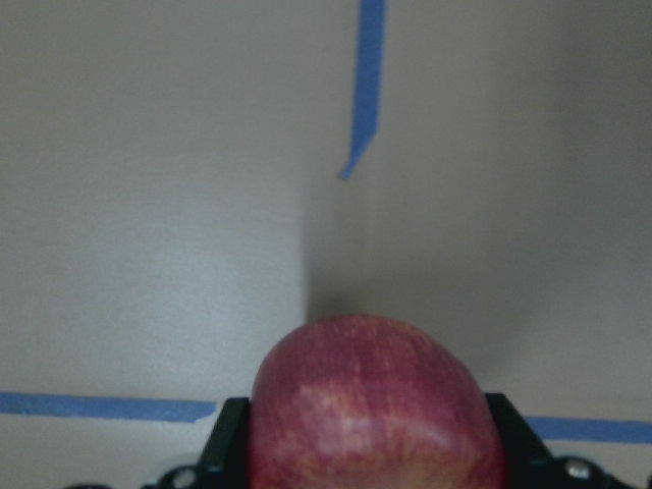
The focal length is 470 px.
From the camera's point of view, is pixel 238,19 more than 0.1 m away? Yes
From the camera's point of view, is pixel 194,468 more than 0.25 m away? No
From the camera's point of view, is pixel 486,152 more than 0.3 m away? No
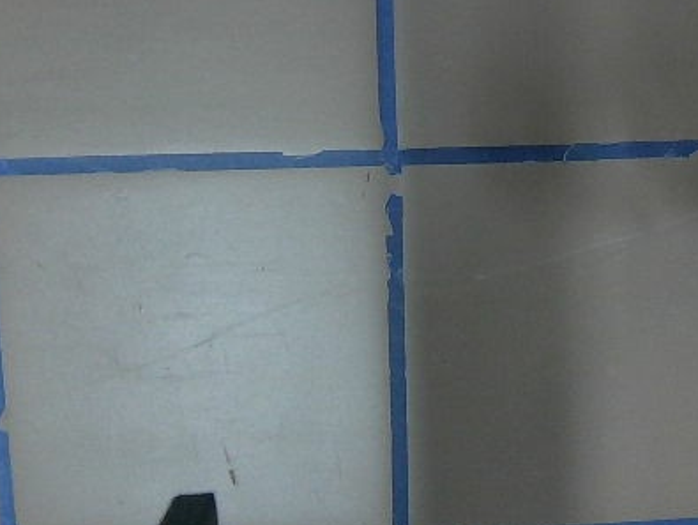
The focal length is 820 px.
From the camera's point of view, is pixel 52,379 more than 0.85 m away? No
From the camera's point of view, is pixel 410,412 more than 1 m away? No
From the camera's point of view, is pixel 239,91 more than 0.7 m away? No
